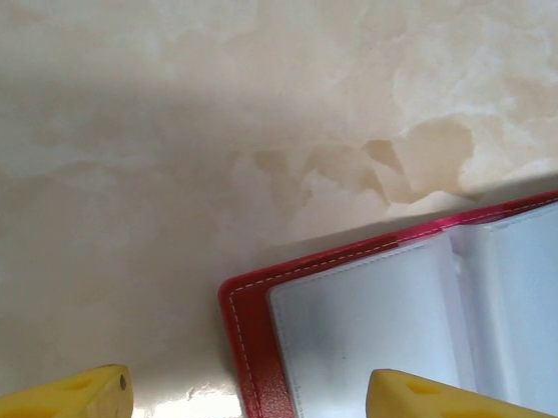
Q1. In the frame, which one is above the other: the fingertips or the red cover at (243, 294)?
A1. the red cover at (243, 294)

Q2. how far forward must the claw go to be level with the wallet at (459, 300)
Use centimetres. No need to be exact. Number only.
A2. 4

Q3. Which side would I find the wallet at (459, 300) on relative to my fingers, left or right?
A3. right

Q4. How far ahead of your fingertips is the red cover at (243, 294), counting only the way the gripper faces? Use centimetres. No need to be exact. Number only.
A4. 3

